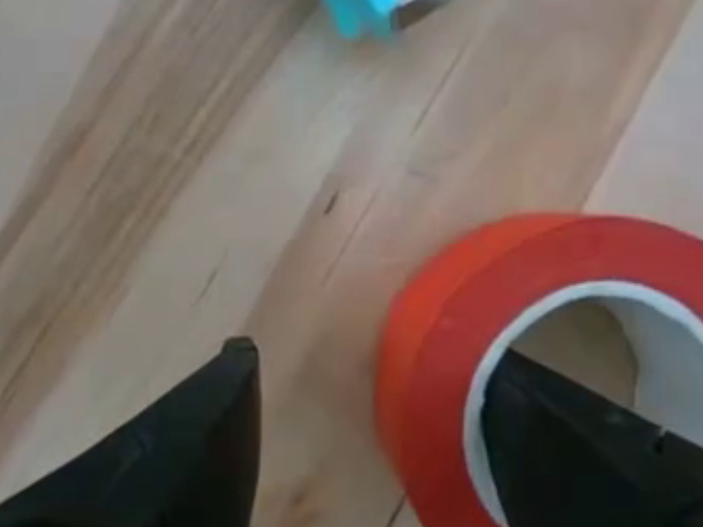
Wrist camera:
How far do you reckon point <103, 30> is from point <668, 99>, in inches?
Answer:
Estimated: 4.8 inches.
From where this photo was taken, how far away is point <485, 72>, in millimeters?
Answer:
146 millimeters, roughly.
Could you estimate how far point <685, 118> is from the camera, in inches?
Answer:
Its depth is about 6.2 inches.
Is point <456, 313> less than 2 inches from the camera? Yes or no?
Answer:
No
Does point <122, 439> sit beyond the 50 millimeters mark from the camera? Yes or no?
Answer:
Yes
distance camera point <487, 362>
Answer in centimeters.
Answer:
I'd say 10.4 centimeters.
